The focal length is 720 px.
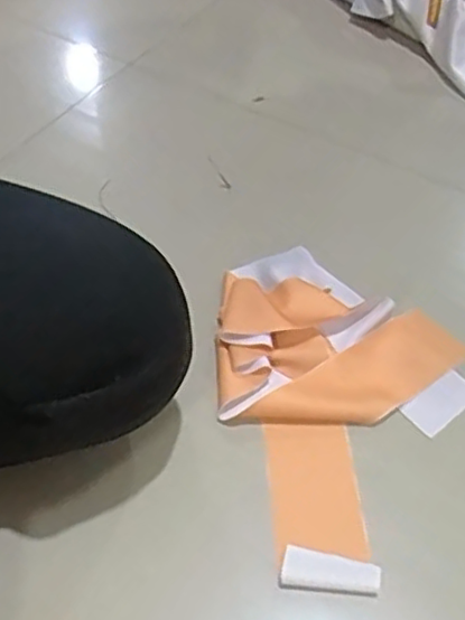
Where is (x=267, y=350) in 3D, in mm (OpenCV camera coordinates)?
(27, 31, 551)

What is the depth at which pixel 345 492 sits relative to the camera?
50.5cm

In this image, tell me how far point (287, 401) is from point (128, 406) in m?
0.140

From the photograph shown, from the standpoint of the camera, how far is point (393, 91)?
84.7cm

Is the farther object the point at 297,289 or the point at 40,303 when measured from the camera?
the point at 297,289

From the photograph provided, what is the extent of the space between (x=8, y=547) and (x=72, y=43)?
1993 millimetres

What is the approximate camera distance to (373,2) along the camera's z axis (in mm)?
856

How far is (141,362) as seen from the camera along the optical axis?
42.7cm

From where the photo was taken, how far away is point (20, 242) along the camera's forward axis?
43.2cm

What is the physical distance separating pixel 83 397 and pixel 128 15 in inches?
74.88

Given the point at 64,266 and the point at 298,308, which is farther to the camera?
the point at 298,308

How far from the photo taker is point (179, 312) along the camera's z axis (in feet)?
1.495

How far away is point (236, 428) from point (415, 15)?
57.5cm

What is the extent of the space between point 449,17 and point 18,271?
624 millimetres

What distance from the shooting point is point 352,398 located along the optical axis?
0.529m

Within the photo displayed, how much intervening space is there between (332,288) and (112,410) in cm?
24.5

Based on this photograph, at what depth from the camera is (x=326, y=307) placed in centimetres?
58.0

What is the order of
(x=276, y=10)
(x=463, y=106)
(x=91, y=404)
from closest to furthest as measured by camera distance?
(x=91, y=404), (x=463, y=106), (x=276, y=10)

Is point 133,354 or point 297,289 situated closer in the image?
point 133,354

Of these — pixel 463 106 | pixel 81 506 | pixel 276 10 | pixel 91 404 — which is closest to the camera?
pixel 91 404

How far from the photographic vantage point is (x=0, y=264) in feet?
1.373

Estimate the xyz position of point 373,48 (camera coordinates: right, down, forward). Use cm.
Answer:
(17.4, -32.4, 87.5)

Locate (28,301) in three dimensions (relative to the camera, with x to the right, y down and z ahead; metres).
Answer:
(-0.119, -0.005, 0.416)
